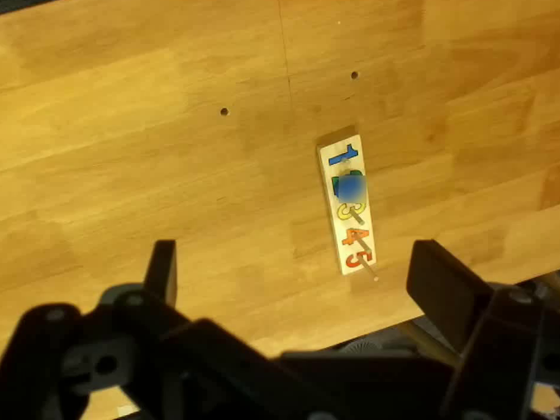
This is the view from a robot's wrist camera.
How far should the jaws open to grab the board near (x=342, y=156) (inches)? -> The physical width of the board near (x=342, y=156) comes out to 2 in.
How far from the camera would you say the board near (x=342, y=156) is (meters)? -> From the viewpoint of this photo, the board near (x=342, y=156) is 0.56 m away.
